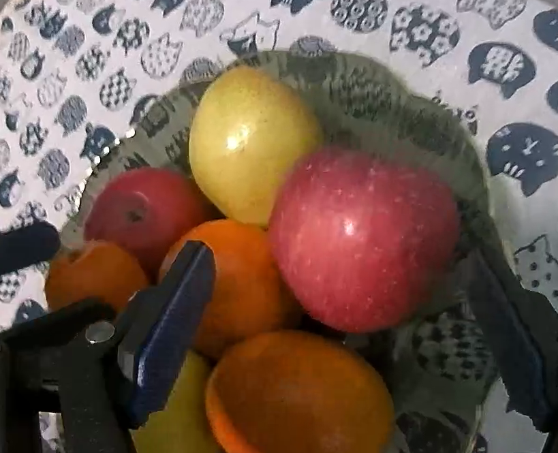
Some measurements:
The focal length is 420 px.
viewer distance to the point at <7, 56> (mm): 374
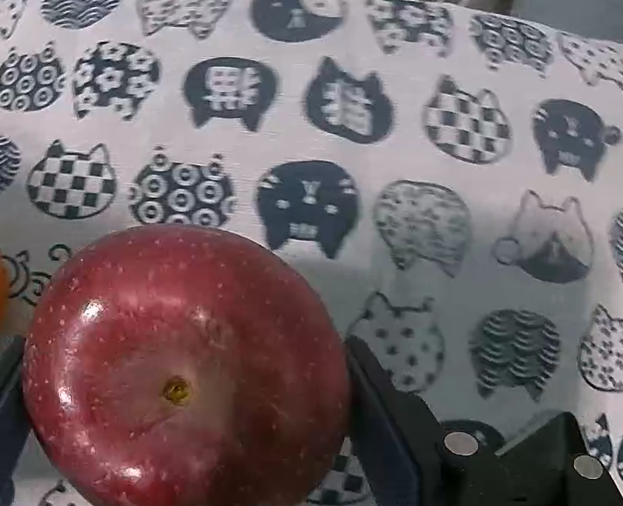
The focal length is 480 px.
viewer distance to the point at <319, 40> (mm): 184
